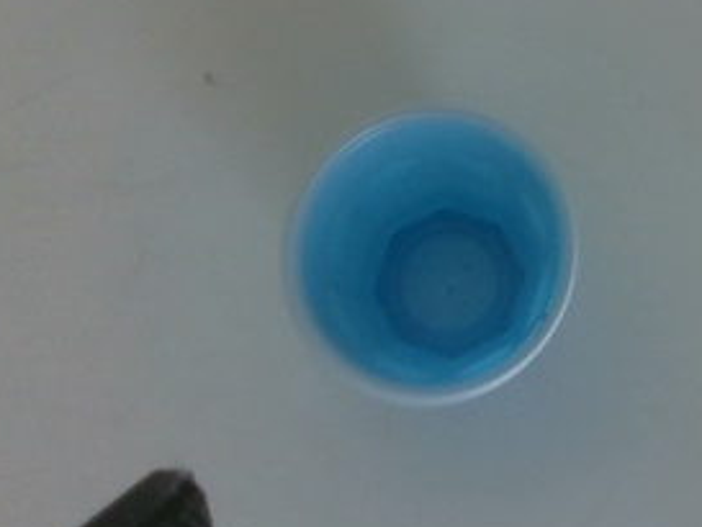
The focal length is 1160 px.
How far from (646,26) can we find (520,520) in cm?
16.4

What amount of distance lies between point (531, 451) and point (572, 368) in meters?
0.029

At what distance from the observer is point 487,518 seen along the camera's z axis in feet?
1.175

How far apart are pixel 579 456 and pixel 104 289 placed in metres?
0.161

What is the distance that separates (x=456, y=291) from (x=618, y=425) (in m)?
0.066

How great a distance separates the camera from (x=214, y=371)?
37.9 cm

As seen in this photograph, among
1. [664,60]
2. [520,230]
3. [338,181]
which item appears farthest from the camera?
[664,60]

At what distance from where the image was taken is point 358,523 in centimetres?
36.4

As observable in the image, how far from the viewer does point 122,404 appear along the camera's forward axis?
382mm

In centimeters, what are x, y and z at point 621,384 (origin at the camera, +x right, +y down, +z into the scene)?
(8.4, 3.8, 35.8)

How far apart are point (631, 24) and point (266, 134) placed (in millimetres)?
126

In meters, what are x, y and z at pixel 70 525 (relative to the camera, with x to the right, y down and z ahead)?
(-0.086, 0.081, 0.379)

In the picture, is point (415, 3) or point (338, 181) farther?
point (415, 3)

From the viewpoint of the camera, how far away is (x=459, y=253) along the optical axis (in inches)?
14.46

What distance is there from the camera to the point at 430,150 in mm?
318

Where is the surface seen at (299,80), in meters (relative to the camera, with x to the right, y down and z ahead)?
(-0.017, -0.060, 0.389)

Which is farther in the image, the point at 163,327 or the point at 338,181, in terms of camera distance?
the point at 163,327

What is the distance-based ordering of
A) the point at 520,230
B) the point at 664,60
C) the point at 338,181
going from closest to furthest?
the point at 338,181 < the point at 520,230 < the point at 664,60

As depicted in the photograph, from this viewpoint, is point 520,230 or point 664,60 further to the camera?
point 664,60

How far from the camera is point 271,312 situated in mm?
379

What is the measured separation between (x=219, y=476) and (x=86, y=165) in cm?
11.1

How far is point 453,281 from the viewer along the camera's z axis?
0.367m

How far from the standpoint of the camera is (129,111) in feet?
1.301
